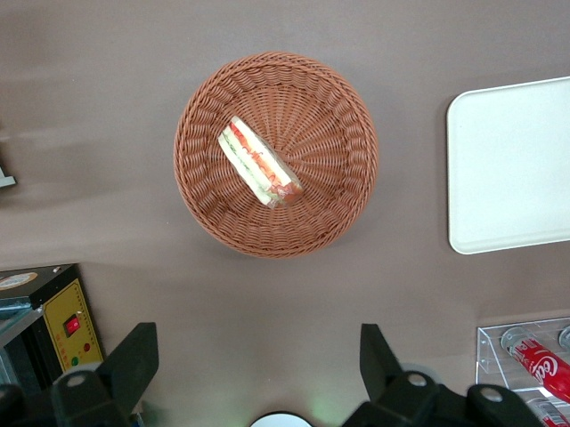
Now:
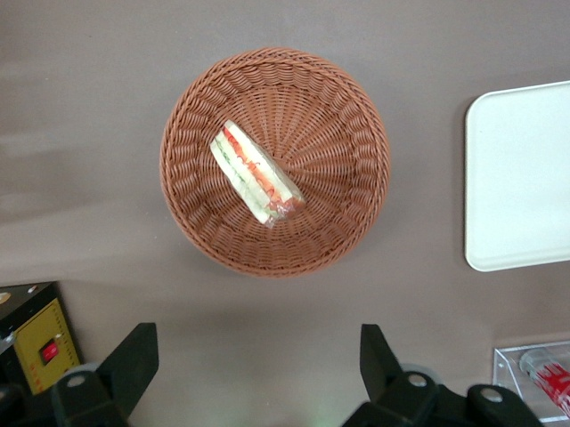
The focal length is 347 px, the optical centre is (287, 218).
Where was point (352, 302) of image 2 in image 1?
[346, 283]
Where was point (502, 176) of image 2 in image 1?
[481, 167]
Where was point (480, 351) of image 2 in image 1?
[465, 330]
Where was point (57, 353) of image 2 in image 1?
[78, 327]
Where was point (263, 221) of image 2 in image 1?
[265, 203]
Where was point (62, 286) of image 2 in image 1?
[83, 267]
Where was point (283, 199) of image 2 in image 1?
[283, 184]
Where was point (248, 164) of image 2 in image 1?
[252, 154]
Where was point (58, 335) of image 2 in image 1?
[79, 312]
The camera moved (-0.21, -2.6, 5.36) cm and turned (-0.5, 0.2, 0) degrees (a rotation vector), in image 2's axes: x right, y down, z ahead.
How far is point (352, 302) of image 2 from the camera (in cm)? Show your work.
In image 1: (346, 283)
Lens distortion: small
Corrected for the turn = (346, 283) rotated by (0.5, -0.2, 0) degrees = (345, 280)
Shift in y = 280 - 302 = -22 px
Pixels from centre = 280 - 218 = 62 px
Depth = (focal length × move down - pixels from centre × move ahead) / shift = (347 × (-2.6) - 62 × 5.36) / (-22) = (-902.2 - 332.32) / (-22) = -1234.52 / (-22) = 56.1 cm
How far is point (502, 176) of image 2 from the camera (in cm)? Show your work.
In image 1: (481, 167)
Lens distortion: small
Corrected for the turn = (481, 167) rotated by (0.5, -0.2, 0) degrees = (480, 164)
Shift in x = 480 - 502 = -22 px
Pixels from centre = 480 - 287 = 193 px
Depth = (focal length × move right - pixels from centre × move ahead) / shift = (347 × (-0.21) - 193 × 5.36) / (-22) = (-72.87 - 1034.48) / (-22) = -1107.35 / (-22) = 50.3 cm
